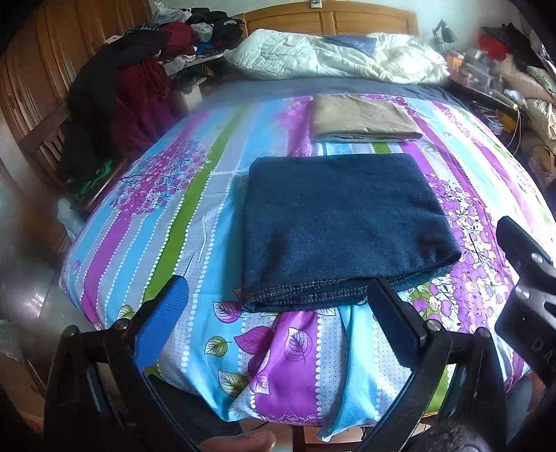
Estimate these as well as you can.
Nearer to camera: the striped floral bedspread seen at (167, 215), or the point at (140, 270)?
point at (140, 270)
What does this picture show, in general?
It shows a bedroom where robot grippers face a bed with folded items on it, with heaps of clothes and other belongings on either side.
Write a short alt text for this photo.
Folded laundry rests on a colorful bed in a cluttered bedroom, with black robotic grippers in the foreground.
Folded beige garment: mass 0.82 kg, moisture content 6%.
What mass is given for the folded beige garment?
The folded beige garment's mass is given as 0.82 kg.
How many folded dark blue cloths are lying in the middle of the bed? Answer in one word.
One
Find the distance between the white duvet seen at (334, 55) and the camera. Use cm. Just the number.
92.7
